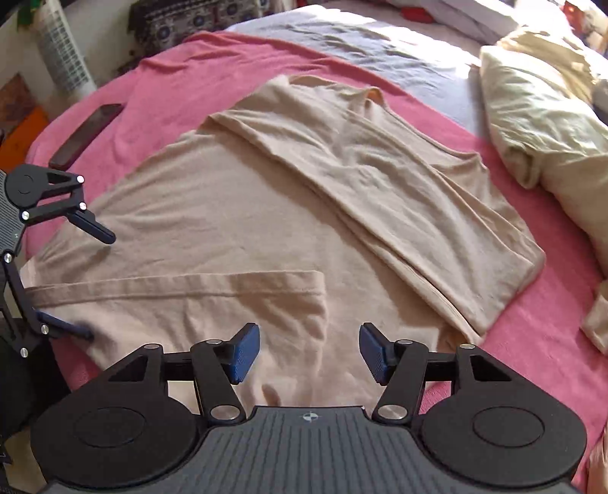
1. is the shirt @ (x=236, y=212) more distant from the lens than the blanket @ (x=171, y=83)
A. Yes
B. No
B
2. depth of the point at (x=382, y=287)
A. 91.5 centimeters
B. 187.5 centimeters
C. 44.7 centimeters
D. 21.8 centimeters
D
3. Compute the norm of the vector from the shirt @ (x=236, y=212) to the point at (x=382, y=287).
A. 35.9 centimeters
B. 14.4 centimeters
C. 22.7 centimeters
B
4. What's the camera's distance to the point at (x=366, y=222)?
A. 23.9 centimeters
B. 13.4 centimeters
A
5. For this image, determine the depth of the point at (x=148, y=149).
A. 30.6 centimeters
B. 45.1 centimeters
A
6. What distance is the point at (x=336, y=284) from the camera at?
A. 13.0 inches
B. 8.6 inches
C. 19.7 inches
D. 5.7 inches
B
